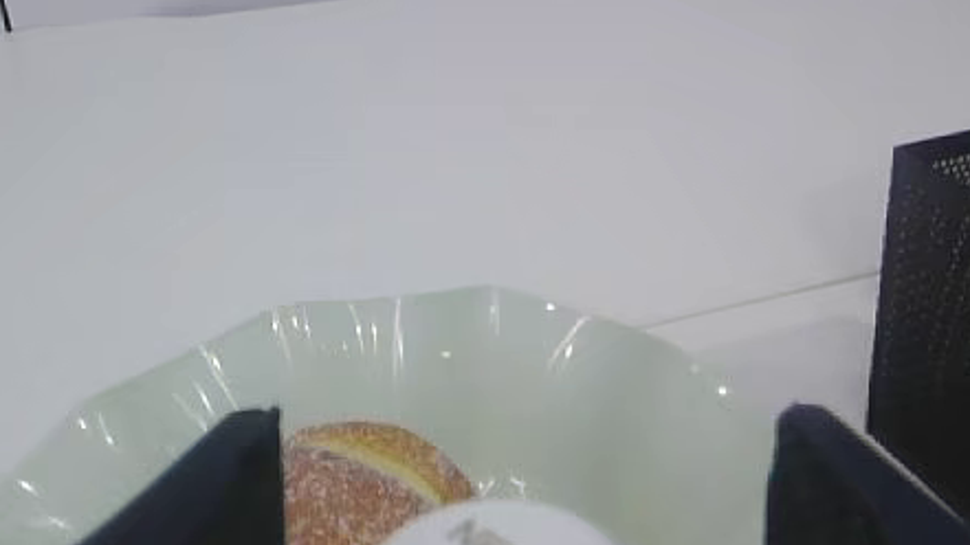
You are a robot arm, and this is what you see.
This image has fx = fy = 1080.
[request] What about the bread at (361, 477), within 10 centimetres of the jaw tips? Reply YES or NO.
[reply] NO
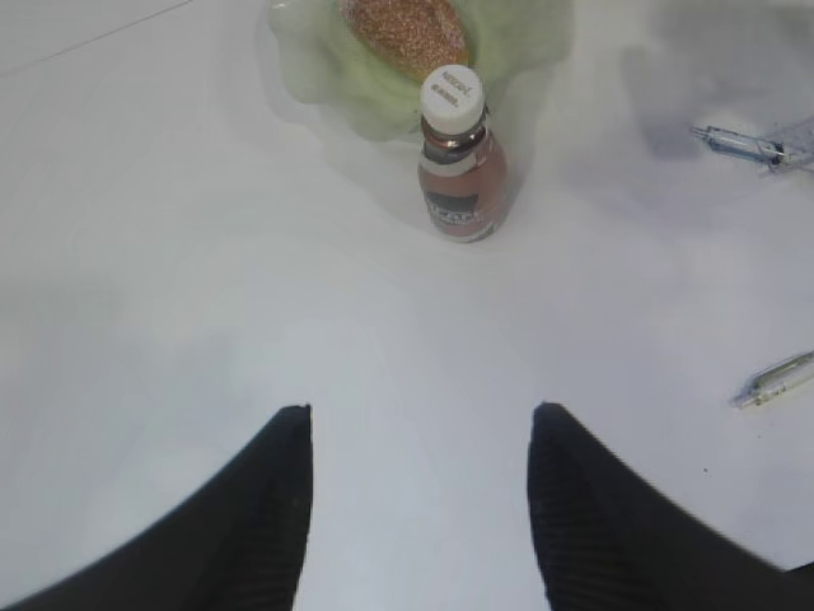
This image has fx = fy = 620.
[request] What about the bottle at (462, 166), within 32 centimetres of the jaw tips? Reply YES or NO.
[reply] YES
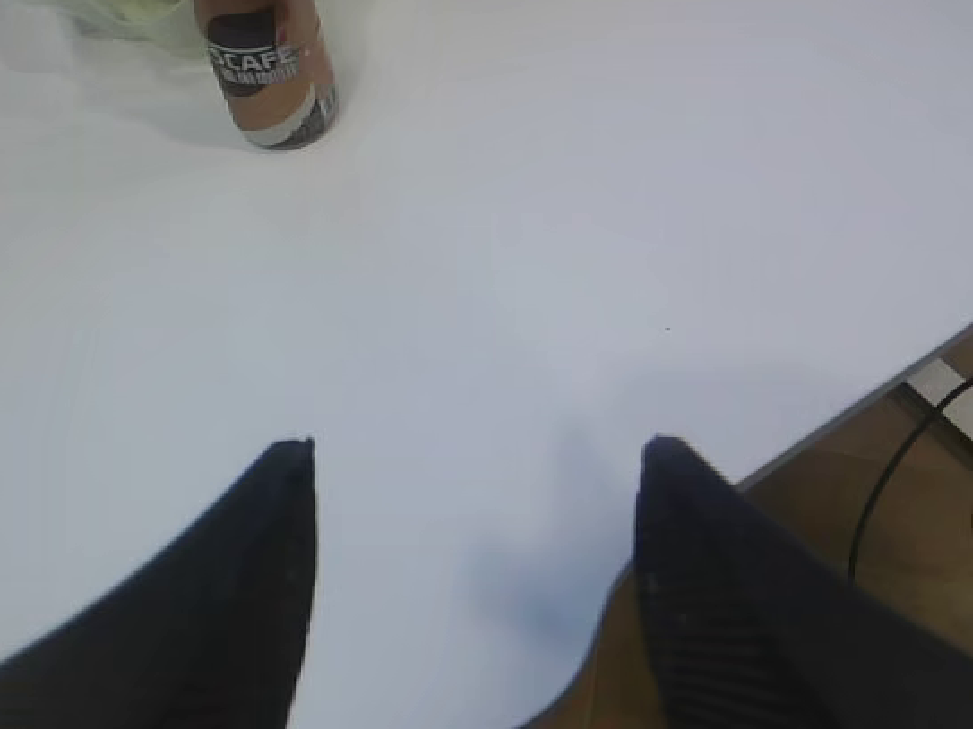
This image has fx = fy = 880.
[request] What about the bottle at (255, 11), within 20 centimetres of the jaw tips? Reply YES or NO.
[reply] NO
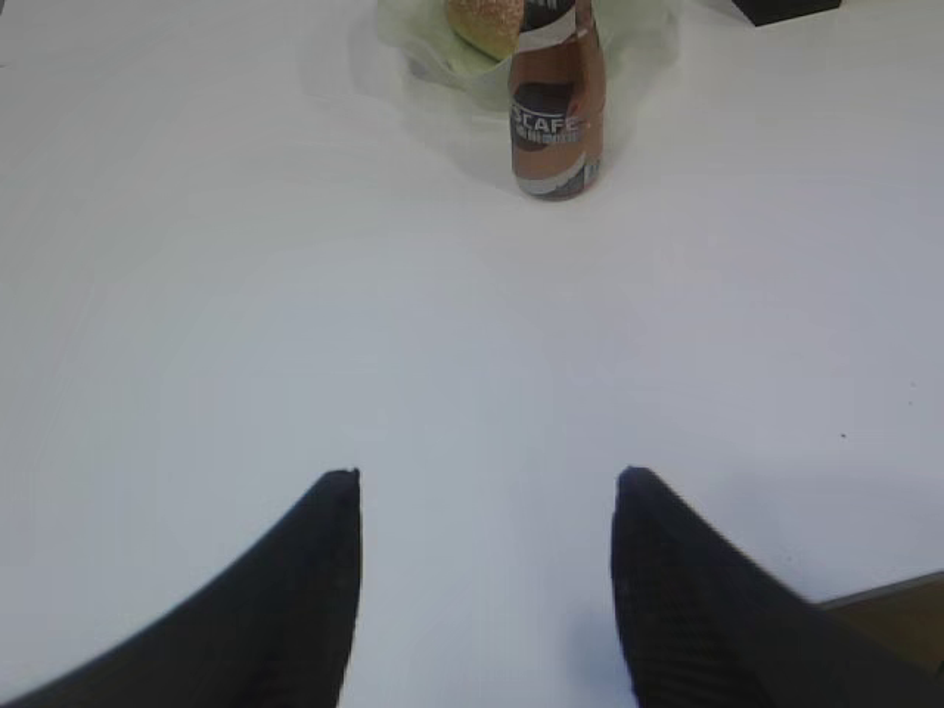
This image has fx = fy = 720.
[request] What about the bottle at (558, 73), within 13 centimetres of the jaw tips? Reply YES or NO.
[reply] NO
